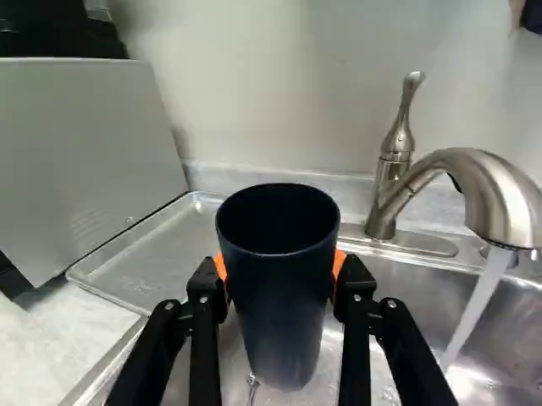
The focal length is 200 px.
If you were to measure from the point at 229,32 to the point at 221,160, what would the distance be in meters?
0.27

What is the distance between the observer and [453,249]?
0.35 meters

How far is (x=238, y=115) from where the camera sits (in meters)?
0.47

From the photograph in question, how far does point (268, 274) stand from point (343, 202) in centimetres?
40.3

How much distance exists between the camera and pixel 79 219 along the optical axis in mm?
330

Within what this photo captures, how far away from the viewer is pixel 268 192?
0.549 feet

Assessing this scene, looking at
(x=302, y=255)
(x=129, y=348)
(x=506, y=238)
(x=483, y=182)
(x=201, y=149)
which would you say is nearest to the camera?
(x=302, y=255)

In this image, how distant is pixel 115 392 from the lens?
0.257 ft

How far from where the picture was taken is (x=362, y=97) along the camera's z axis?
1.250ft

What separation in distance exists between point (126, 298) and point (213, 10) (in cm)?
53.5

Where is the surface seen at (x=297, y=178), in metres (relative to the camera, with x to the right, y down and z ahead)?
(0.045, -0.081, 0.481)

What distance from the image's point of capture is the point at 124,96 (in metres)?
0.37

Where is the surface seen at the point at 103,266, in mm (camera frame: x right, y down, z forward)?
(-314, 97, 360)

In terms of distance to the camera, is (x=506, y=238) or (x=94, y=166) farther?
(x=94, y=166)

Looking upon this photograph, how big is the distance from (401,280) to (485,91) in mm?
345

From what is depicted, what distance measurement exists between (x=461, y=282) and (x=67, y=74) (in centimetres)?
68.9

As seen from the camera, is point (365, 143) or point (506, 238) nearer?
point (506, 238)

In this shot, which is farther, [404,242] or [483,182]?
[404,242]

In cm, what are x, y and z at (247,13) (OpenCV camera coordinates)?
(-5.7, -37.1, 36.9)

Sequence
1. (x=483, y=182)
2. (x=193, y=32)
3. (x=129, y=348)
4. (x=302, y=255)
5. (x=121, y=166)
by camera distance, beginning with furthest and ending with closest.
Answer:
(x=193, y=32) > (x=121, y=166) > (x=129, y=348) > (x=483, y=182) > (x=302, y=255)

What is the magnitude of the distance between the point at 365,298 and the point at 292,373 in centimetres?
9.4

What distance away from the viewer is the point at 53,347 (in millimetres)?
244

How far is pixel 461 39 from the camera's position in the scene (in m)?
0.30
